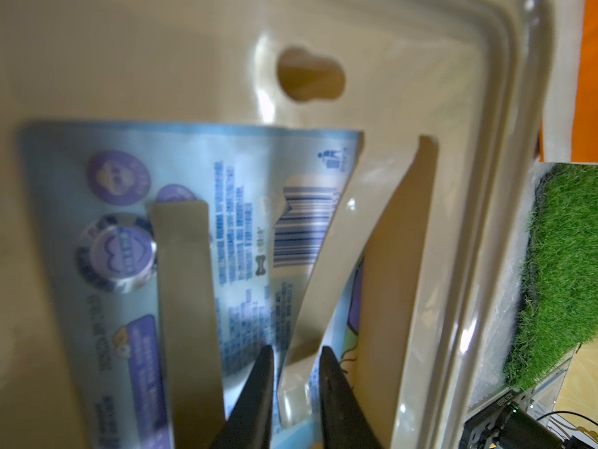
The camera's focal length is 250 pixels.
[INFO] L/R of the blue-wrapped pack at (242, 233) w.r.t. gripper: Left
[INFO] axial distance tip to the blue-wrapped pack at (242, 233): 0.6 centimetres
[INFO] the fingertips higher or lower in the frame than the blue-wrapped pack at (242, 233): Lower
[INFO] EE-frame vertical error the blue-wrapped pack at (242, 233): Up by 4.8 centimetres
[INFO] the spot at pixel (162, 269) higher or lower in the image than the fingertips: Higher
